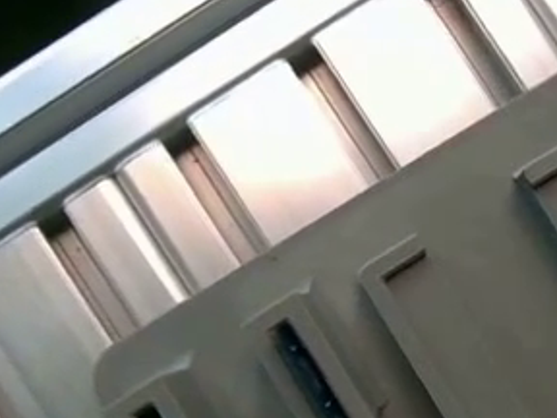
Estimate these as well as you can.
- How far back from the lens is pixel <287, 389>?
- 170 millimetres.
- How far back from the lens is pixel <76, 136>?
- 215 millimetres.
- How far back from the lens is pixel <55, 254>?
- 212 millimetres.
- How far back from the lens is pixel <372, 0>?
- 209 millimetres.
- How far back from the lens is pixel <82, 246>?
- 214 millimetres.
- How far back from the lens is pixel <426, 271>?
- 184 millimetres.
